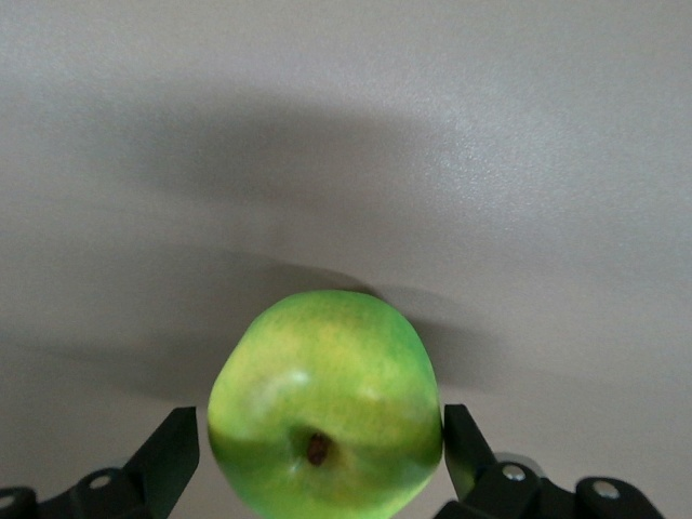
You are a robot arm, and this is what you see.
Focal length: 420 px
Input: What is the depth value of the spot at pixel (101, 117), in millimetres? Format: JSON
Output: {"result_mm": 163}
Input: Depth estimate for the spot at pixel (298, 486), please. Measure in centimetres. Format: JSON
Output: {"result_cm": 12.4}
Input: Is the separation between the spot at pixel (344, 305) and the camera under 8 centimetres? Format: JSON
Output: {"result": false}
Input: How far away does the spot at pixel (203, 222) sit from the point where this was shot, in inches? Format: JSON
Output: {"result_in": 6.8}
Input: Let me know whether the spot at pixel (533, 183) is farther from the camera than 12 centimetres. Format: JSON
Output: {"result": true}
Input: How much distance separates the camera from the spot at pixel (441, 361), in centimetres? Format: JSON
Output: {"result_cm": 18.5}
